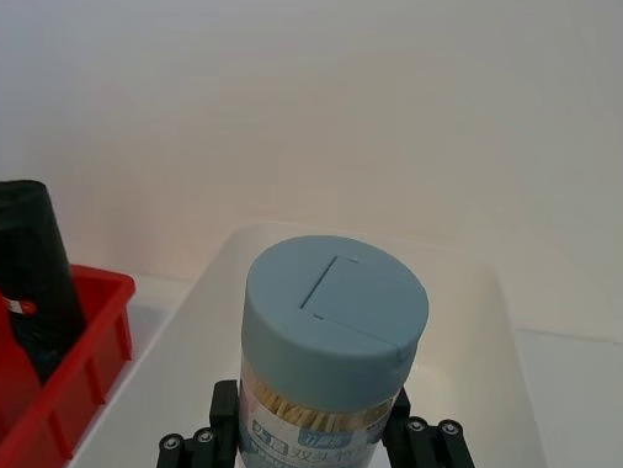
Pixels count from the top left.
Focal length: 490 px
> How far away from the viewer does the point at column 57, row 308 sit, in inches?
About 12.4 inches
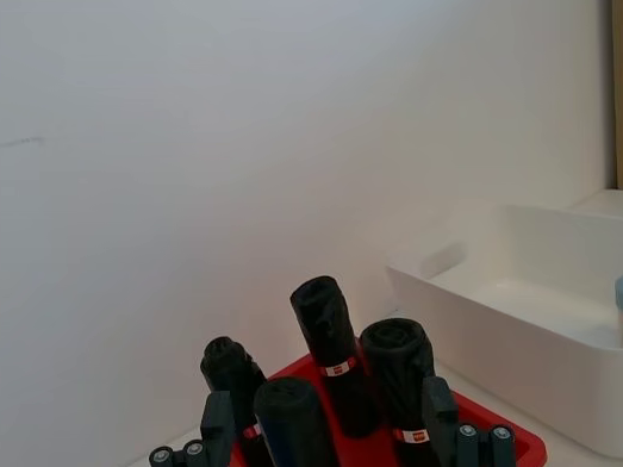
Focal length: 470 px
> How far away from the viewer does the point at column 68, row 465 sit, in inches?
About 18.3 inches
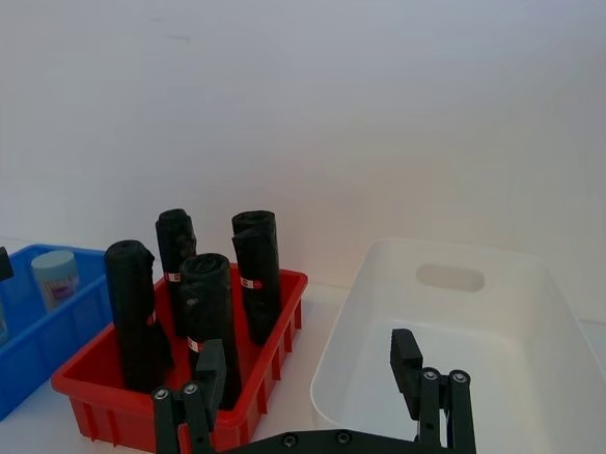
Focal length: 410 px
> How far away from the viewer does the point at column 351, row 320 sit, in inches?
About 15.9 inches
